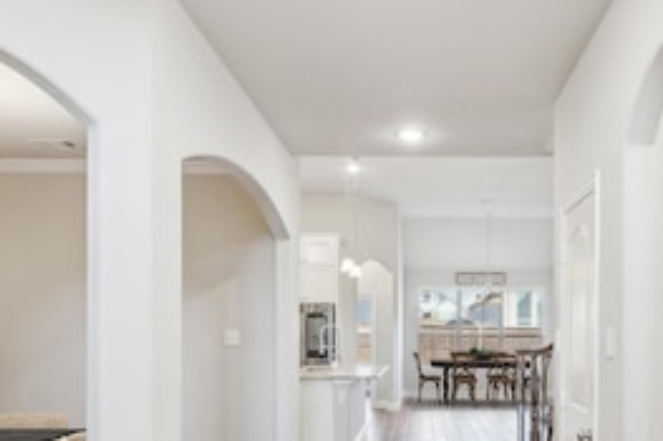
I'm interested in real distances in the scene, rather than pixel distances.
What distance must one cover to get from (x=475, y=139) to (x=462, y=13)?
2.22 meters

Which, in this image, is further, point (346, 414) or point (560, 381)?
point (346, 414)

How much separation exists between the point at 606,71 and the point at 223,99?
6.35 ft

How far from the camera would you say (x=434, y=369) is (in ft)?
46.4

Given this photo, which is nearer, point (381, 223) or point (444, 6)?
point (444, 6)

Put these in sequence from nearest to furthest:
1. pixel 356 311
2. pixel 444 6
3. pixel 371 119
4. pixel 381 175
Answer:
pixel 444 6, pixel 371 119, pixel 381 175, pixel 356 311

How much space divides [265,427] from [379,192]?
5699mm

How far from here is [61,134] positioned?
5774 mm

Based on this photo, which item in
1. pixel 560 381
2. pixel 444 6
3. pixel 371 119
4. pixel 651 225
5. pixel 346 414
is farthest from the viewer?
pixel 346 414

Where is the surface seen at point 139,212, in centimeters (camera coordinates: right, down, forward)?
(-68, -1, 285)

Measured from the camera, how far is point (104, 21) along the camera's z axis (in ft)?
9.63

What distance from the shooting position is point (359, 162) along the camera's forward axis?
874 cm

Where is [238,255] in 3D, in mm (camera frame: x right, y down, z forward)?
(-724, 312, 6131)

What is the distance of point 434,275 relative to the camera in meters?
14.2

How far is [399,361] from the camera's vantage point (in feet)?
43.5

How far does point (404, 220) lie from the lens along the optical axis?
14069mm

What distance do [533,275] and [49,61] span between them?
1224 centimetres

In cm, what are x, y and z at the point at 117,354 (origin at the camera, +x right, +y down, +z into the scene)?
(-76, 49, 274)

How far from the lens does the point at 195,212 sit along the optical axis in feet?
20.4

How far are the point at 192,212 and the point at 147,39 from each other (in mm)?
3301

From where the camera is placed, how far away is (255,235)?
241 inches

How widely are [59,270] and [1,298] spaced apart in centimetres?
52
